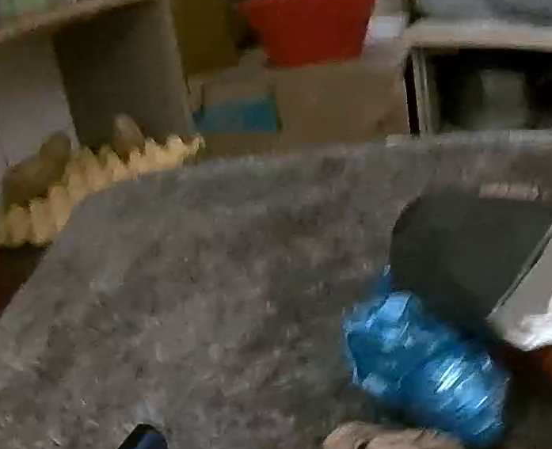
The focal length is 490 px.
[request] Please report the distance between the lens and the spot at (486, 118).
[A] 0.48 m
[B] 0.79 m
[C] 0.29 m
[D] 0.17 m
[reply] [B] 0.79 m
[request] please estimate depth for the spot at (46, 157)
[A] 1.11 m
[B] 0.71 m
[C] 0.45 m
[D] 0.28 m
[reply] [B] 0.71 m
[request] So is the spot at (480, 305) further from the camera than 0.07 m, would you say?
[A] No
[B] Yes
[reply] [B] Yes
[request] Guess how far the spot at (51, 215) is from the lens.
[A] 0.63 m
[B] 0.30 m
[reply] [A] 0.63 m
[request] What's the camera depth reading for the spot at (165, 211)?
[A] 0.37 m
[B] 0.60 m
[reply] [A] 0.37 m
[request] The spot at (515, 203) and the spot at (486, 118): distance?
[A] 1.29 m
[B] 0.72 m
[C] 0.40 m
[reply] [B] 0.72 m
